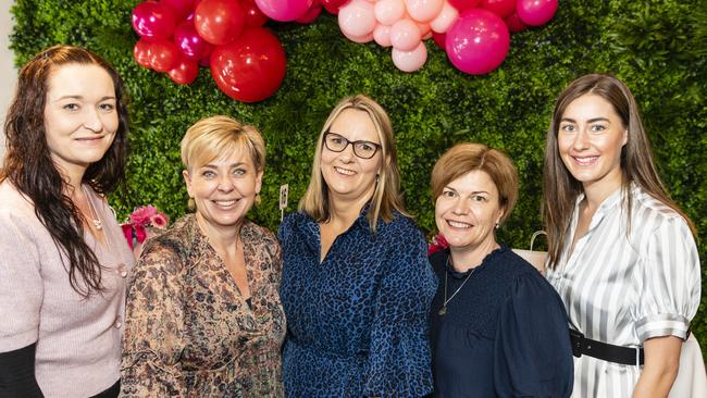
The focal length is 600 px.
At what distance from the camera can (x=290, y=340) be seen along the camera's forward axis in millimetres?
2053

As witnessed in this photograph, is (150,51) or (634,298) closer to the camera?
(634,298)

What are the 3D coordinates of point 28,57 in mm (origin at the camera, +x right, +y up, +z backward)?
(-2101, 918, -3881)

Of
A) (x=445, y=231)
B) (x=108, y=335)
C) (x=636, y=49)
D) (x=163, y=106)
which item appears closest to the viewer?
(x=108, y=335)

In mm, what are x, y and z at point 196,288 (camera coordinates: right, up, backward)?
(-470, -268, -1793)

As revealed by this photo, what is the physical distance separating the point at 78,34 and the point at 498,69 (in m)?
2.62

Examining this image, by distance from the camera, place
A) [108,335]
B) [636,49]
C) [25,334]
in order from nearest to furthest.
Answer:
[25,334], [108,335], [636,49]

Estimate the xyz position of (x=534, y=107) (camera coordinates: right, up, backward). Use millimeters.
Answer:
(997, 506, -3303)

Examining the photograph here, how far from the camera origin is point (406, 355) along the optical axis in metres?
1.80

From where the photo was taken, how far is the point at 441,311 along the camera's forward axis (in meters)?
1.94

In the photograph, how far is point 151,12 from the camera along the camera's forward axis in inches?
126

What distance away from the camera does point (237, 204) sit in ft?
6.32

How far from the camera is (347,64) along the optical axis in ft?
11.5

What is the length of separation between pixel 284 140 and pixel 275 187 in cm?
30

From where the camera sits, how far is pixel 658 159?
3.13 meters

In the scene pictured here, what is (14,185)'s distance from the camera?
1.51 metres

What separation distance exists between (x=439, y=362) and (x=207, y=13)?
2.09 meters

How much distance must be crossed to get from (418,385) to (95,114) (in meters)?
1.19

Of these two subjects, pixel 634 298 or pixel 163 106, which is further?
pixel 163 106

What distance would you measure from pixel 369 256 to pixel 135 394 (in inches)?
30.9

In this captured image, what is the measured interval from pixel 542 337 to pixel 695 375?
2.14 feet

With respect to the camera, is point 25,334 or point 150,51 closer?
point 25,334

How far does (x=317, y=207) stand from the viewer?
7.20 feet
